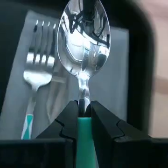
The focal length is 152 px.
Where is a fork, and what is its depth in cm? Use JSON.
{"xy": [36, 70], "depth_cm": 16.8}
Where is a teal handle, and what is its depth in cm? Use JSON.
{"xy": [85, 140], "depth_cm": 9.7}
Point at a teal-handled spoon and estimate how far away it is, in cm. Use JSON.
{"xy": [84, 42], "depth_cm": 11.8}
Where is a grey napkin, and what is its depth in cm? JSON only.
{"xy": [115, 61], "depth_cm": 18.1}
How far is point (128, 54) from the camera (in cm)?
18.4
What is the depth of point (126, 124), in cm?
7.1
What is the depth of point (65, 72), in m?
0.171
